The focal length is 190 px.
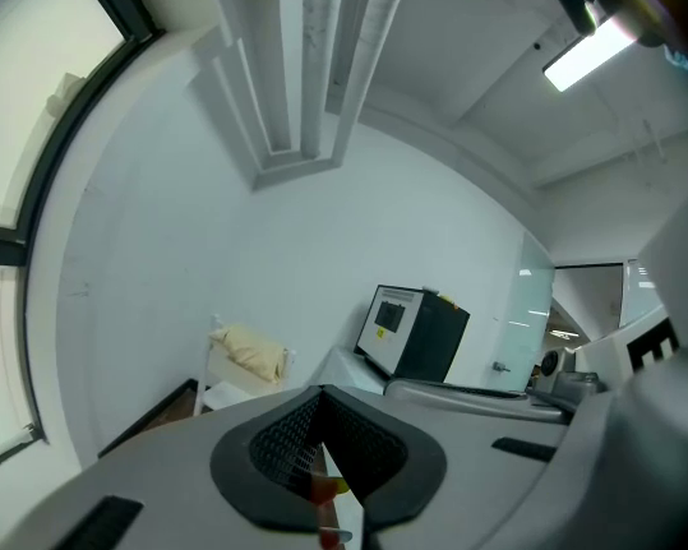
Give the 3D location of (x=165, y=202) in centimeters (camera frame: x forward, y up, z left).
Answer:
(53.5, 29.6, 66.7)

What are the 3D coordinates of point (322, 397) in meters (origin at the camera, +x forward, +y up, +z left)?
(0.096, -0.070, 0.011)

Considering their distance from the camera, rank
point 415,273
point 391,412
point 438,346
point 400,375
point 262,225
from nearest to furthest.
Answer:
1. point 391,412
2. point 400,375
3. point 438,346
4. point 262,225
5. point 415,273

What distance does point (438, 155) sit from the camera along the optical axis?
1.640 m

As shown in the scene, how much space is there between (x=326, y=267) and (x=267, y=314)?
0.521m

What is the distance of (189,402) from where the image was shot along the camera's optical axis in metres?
0.929

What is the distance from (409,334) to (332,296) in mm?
627

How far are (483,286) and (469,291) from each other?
0.188 metres

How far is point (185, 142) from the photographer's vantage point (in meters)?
0.516

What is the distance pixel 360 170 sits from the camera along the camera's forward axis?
1.435 m

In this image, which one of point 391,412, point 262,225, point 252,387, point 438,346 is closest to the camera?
point 391,412

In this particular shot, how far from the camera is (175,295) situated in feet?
2.455

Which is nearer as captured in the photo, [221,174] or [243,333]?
[243,333]

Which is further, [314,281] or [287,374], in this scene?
[314,281]

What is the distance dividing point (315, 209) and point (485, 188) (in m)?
1.750

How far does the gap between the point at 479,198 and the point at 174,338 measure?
2673 mm

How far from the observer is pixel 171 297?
2.371ft

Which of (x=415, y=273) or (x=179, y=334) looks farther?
(x=415, y=273)

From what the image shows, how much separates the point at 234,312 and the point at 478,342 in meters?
2.043

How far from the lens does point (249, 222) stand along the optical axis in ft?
4.093

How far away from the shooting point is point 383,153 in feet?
4.907

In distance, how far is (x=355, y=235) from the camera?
1.380 meters

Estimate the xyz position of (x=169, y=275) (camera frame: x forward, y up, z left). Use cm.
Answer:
(67.4, 1.5, 79.1)
